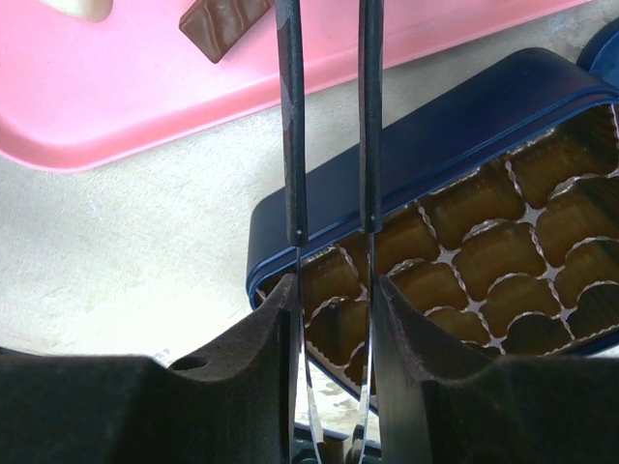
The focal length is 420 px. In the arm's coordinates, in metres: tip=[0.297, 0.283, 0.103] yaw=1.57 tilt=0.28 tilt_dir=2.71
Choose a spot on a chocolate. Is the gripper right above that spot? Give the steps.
Chocolate: pixel (218, 19)
Going straight down, the gripper lands at: (325, 213)
Gap right in the picture ≈ -0.037 m
Gap up in the picture ≈ 0.073 m
Picture right, in the arm's axes = (cos(yaw), sin(yaw)) = (cos(1.57), sin(1.57)) = (0.001, 1.000)
Picture up, in the arm's axes = (-sin(yaw), cos(yaw)) = (-1.000, 0.001)
Move = gap right × picture right + gap up × picture up = -0.037 × (0.001, 1.000) + 0.073 × (-1.000, 0.001) = (-0.073, -0.037) m
New position = tip + move = (0.297, 0.283) + (-0.073, -0.037) = (0.224, 0.246) m
Distance to move = √((-0.073)² + (-0.037)²) = 0.082 m
Lined up (within 0.02 m)? 0.082 ≥ 0.02, so no
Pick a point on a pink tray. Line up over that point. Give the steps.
Pink tray: pixel (73, 91)
Going straight down, the gripper lands at: (325, 213)
Gap right in the picture ≈ -0.105 m
Gap up in the picture ≈ 0.044 m
Picture right, in the arm's axes = (cos(yaw), sin(yaw)) = (cos(1.57), sin(1.57)) = (0.001, 1.000)
Picture up, in the arm's axes = (-sin(yaw), cos(yaw)) = (-1.000, 0.001)
Move = gap right × picture right + gap up × picture up = -0.105 × (0.001, 1.000) + 0.044 × (-1.000, 0.001) = (-0.044, -0.105) m
New position = tip + move = (0.297, 0.283) + (-0.044, -0.105) = (0.253, 0.178) m
Distance to move = √((-0.044)² + (-0.105)²) = 0.114 m
Lined up before moving (within 0.02 m)? 0.114 ≥ 0.02, so no
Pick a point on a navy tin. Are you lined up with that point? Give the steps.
Navy tin: pixel (534, 101)
Going straight down, the gripper lands at: (325, 213)
Gap right in the picture ≈ 0.084 m
Gap up in the picture ≈ 0.046 m
Picture right, in the arm's axes = (cos(yaw), sin(yaw)) = (cos(1.57), sin(1.57)) = (0.001, 1.000)
Picture up, in the arm's axes = (-sin(yaw), cos(yaw)) = (-1.000, 0.001)
Move = gap right × picture right + gap up × picture up = 0.084 × (0.001, 1.000) + 0.046 × (-1.000, 0.001) = (-0.046, 0.084) m
New position = tip + move = (0.297, 0.283) + (-0.046, 0.084) = (0.251, 0.367) m
Distance to move = √((-0.046)² + 0.084²) = 0.096 m
Lined up (within 0.02 m)? 0.096 ≥ 0.02, so no
